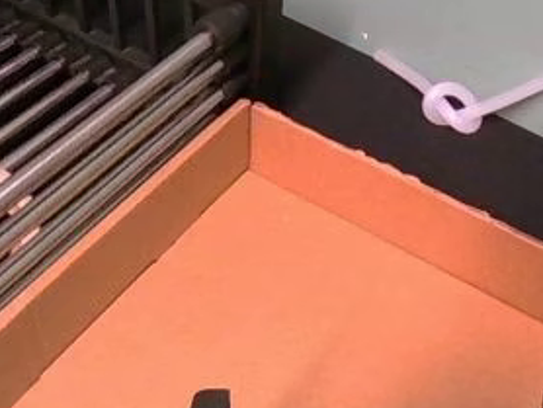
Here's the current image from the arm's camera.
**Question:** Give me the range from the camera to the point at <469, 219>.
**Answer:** 0.294 metres

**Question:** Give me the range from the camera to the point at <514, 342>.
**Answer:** 0.297 metres

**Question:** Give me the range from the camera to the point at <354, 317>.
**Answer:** 0.304 metres

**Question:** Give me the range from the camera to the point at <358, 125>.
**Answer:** 0.384 metres

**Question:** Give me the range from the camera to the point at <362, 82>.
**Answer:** 0.406 metres

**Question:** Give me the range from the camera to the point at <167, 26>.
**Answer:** 0.367 metres

